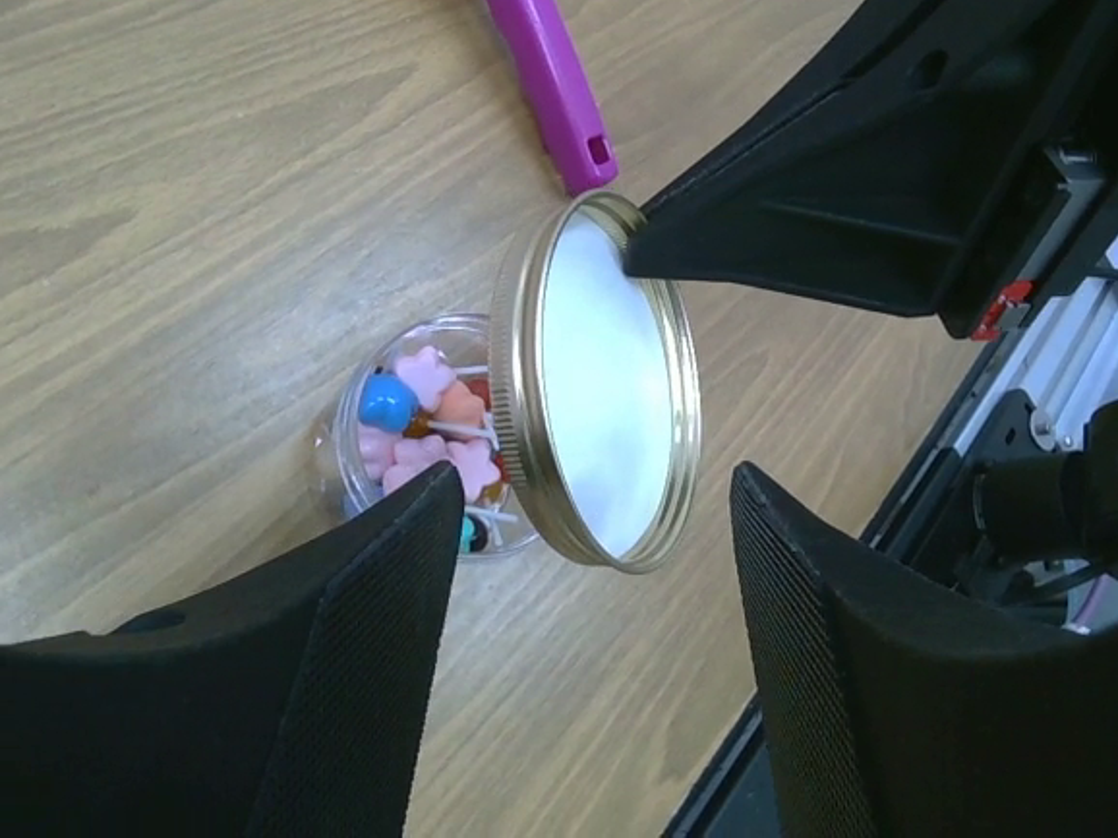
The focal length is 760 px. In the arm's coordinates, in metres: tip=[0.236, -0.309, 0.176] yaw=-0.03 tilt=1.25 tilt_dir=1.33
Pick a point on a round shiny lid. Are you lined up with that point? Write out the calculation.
Round shiny lid: at (594, 388)
Where the gripper would land if lowered vertically: (564, 487)
Error right in the image ≈ 0.009 m
Error up in the image ≈ 0.024 m
Image right, in the arm's axes = (cos(yaw), sin(yaw)) = (cos(-0.03), sin(-0.03)) = (1.000, -0.030)
Image up, in the arm's axes = (-sin(yaw), cos(yaw)) = (0.030, 1.000)
Move = error right · image right + error up · image up = 0.009 · (1.000, -0.030) + 0.024 · (0.030, 1.000) = (0.010, 0.024) m
Goal = tip + move = (0.236, -0.309) + (0.010, 0.024) = (0.246, -0.285) m
Distance to move = √(0.010² + 0.024²) = 0.026 m
Lined up (within 0.02 m)? 0.026 ≥ 0.02, so no
